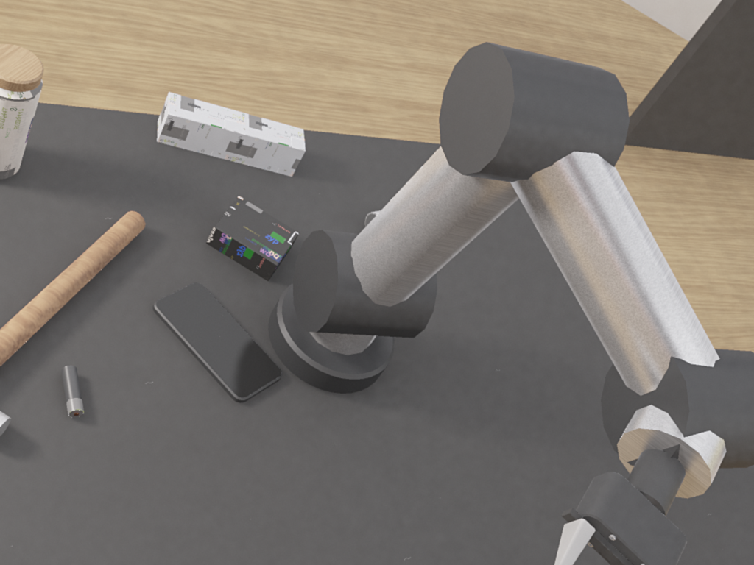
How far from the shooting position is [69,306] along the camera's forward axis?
106.6 cm

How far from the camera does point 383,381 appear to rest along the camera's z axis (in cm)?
118.5

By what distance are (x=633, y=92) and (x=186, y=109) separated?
2.366m

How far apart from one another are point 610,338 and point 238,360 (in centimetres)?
40.1

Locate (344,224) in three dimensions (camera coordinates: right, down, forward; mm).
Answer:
(-41, -73, 1329)

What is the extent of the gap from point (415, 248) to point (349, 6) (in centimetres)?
209.6

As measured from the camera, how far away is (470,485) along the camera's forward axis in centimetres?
114.2

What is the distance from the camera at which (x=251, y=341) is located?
112.8 cm

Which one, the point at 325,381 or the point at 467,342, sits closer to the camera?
the point at 325,381

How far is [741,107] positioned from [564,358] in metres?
2.080

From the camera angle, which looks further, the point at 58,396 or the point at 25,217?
the point at 25,217

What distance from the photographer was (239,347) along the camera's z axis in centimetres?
111.6

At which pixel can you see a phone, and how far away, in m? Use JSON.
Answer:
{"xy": [218, 341], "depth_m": 1.109}

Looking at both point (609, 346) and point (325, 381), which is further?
point (325, 381)

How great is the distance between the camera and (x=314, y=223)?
4.287ft

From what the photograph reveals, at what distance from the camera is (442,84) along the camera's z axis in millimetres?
2889

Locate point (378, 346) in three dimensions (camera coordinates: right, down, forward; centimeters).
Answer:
(0.1, 7.1, 116.6)

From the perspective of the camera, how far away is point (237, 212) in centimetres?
121.6
